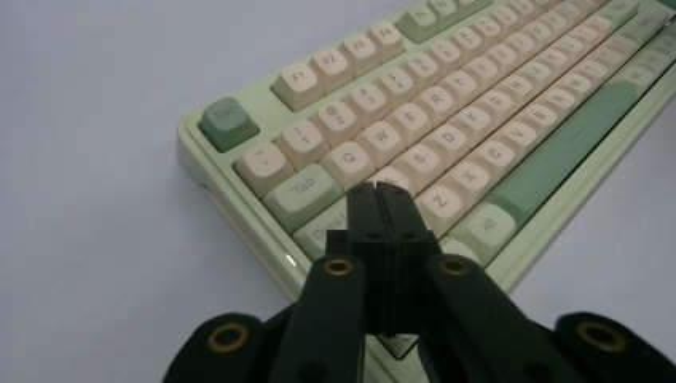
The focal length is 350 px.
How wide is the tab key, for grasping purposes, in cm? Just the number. 1.7
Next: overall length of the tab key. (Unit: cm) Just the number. 2.6
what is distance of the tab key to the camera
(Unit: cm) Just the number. 13.1
